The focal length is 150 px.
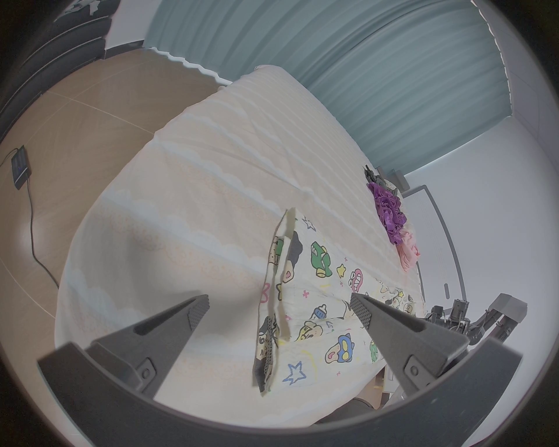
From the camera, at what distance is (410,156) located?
56.38 inches

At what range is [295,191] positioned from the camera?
0.772 ft

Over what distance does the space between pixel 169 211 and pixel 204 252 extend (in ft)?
0.148

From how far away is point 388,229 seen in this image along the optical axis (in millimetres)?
584

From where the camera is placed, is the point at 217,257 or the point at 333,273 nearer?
the point at 217,257

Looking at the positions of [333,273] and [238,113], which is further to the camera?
[238,113]

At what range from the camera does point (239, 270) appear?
13.0 centimetres

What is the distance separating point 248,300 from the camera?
12.3 centimetres

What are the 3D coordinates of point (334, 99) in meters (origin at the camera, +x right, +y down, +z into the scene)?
(0.503, -1.108, 1.065)

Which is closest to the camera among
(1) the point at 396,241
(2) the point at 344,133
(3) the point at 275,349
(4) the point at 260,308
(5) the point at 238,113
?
(3) the point at 275,349

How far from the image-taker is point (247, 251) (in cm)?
14.3

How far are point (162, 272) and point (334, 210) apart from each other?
29.2 cm

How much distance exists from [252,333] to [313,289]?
7.8 cm

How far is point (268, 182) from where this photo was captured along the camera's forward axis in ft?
0.665

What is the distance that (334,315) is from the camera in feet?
0.508

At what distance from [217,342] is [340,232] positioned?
0.262 m

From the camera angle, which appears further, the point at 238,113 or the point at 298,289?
the point at 238,113

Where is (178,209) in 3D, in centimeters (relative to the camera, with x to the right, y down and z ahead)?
(-8.5, -1.2, 11.4)

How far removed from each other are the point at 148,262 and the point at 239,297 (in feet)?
0.253

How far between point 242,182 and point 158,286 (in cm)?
13.6

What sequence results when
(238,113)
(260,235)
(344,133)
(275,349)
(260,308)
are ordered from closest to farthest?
(275,349) → (260,308) → (260,235) → (238,113) → (344,133)

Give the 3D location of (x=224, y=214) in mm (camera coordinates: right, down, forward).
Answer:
(-53, -9, 142)

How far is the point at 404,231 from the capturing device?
24.97 inches
